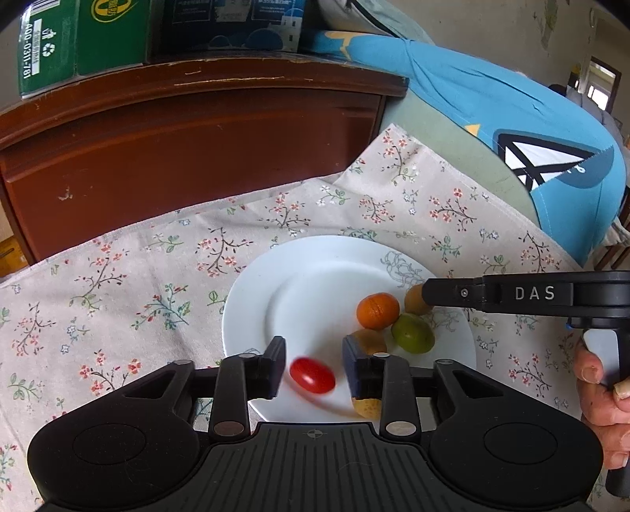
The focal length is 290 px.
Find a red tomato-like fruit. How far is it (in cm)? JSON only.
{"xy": [311, 374], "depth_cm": 17.4}
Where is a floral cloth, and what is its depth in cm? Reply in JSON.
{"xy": [125, 303], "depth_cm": 20.7}
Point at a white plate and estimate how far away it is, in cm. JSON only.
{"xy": [302, 290], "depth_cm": 24.7}
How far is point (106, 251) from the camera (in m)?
0.234
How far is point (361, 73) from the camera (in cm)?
26.8
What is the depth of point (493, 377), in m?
0.214
